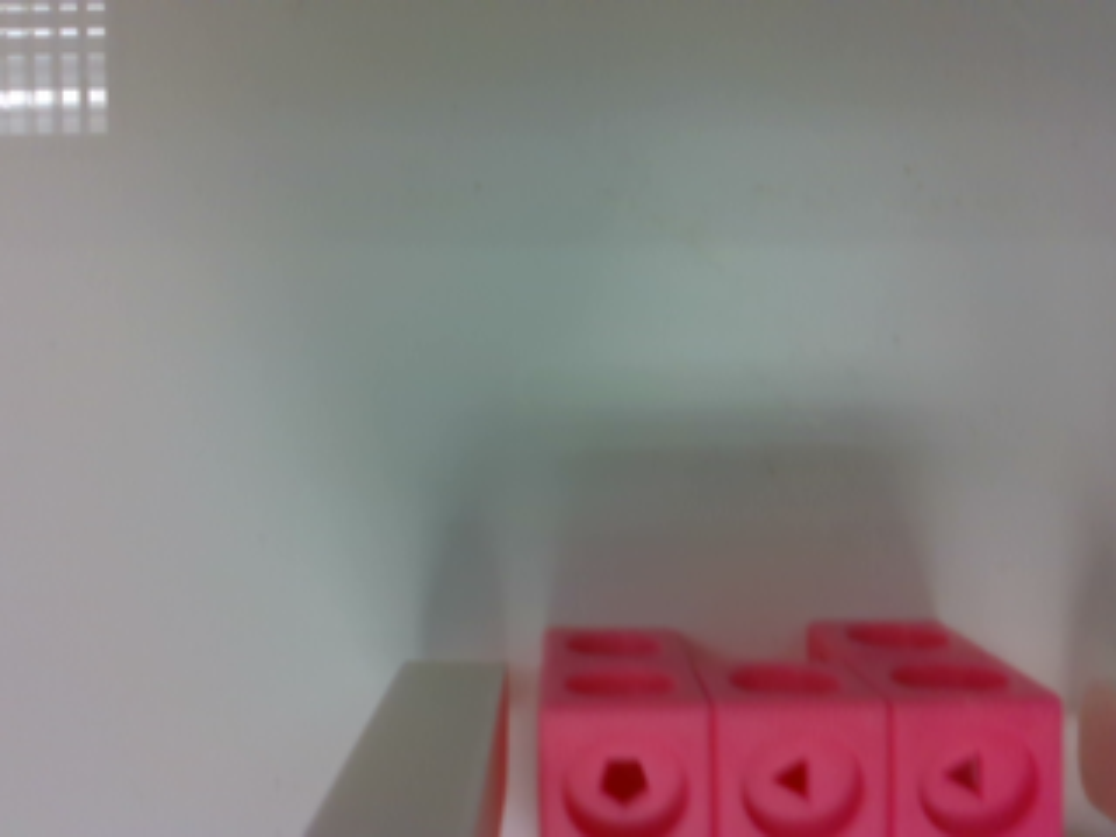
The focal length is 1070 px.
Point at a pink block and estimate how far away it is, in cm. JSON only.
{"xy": [626, 706], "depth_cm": 12.2}
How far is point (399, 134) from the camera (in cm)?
15.3
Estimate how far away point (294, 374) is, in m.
0.154
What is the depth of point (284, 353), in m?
0.154
